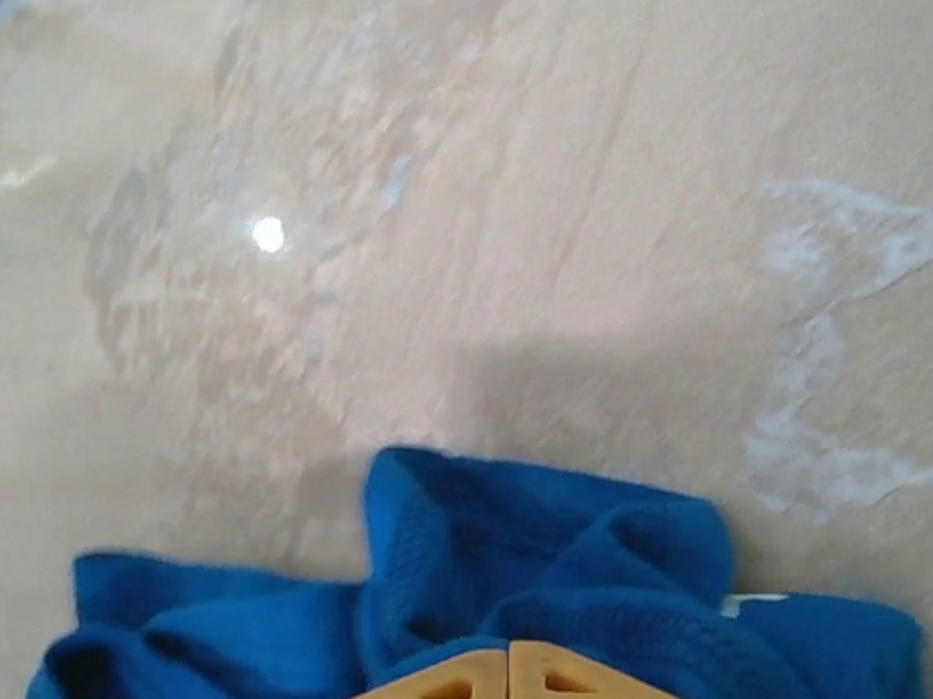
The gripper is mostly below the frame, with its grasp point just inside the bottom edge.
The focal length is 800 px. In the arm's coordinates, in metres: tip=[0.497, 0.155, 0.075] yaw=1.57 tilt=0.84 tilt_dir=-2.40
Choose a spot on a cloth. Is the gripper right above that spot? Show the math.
Cloth: at (190, 659)
Going straight down, the gripper lands at: (614, 651)
Gap right in the picture ≈ -0.116 m
Gap up in the picture ≈ -0.017 m
Picture right, in the arm's axes = (cos(yaw), sin(yaw)) = (cos(1.57), sin(1.57)) = (0.001, 1.000)
Picture up, in the arm's axes = (-sin(yaw), cos(yaw)) = (-1.000, 0.001)
Move = gap right × picture right + gap up × picture up = -0.116 × (0.001, 1.000) + (-0.017) × (-1.000, 0.001) = (0.017, -0.116) m
Goal = tip + move = (0.497, 0.155) + (0.017, -0.116) = (0.514, 0.039) m
Length of the move = √(0.017² + (-0.116)²) = 0.117 m
Lined up (within 0.02 m)? 0.117 ≥ 0.02, so no
